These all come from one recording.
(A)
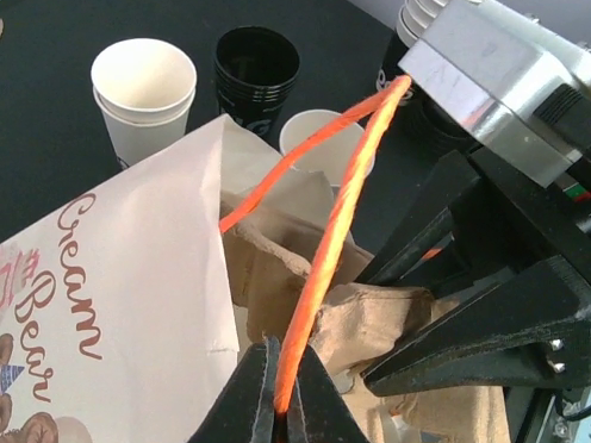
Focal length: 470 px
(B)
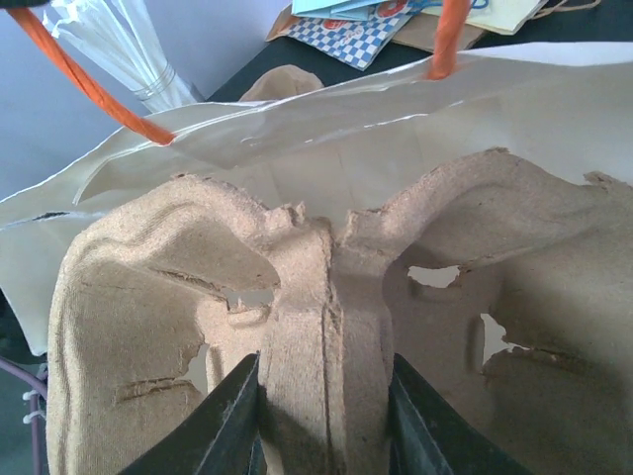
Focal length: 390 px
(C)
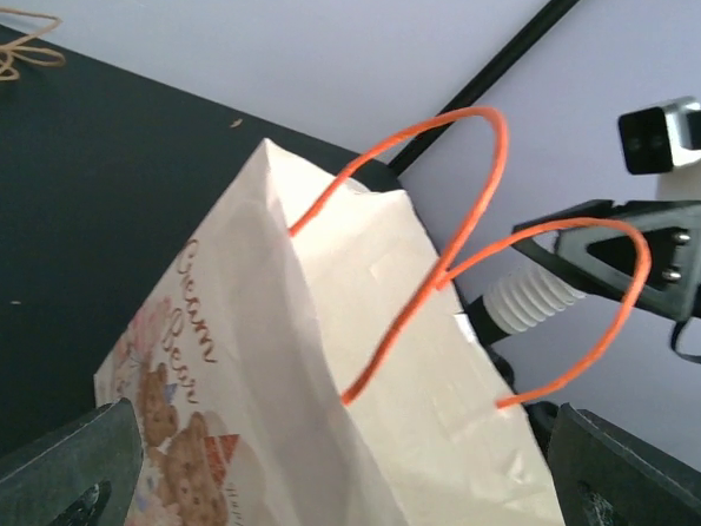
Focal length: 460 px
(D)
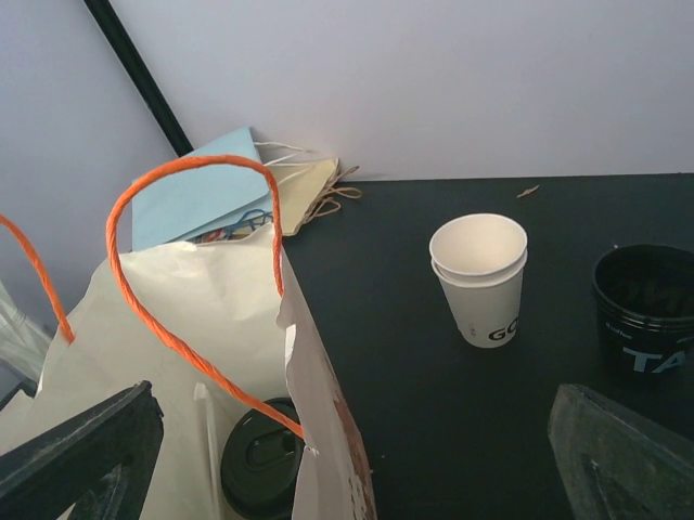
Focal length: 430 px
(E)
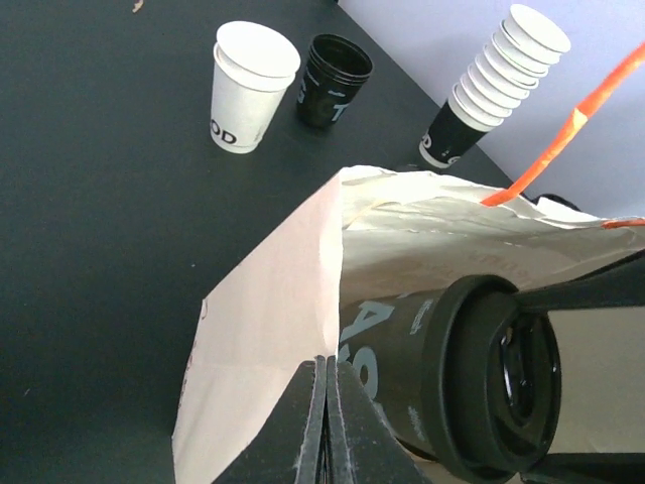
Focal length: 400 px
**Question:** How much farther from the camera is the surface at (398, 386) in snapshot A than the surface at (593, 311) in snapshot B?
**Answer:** 57 millimetres

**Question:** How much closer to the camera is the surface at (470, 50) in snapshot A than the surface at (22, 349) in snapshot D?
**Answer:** 450 millimetres

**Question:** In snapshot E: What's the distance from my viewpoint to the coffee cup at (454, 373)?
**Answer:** about 148 millimetres

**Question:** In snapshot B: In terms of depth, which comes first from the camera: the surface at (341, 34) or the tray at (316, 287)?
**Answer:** the tray at (316, 287)

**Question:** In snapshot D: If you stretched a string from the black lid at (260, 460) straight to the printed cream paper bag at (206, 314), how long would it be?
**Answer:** about 114 millimetres

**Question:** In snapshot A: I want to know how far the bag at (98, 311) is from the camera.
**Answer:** about 167 millimetres

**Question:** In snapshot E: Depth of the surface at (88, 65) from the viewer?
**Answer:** about 470 millimetres

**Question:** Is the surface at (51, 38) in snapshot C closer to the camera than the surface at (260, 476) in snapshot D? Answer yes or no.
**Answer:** no

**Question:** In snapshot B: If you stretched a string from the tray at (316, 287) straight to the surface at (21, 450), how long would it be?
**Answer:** about 532 millimetres

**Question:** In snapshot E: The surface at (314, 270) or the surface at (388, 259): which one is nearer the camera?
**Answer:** the surface at (314, 270)

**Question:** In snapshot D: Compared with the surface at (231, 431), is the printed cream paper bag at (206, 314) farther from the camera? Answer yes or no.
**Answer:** no

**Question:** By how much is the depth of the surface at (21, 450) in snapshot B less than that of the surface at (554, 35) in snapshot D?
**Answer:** 106 millimetres

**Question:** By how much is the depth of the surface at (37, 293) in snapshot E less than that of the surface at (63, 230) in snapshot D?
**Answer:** 452 millimetres

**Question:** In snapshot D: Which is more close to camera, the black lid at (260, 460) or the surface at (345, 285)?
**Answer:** the black lid at (260, 460)

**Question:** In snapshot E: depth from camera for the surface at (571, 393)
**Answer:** about 185 millimetres

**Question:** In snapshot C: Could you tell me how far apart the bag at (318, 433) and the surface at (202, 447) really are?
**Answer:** about 88 millimetres

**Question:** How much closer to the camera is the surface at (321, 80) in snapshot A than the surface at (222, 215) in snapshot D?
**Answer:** 118 millimetres

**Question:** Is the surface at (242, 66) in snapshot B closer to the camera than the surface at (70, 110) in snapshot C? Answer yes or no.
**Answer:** no

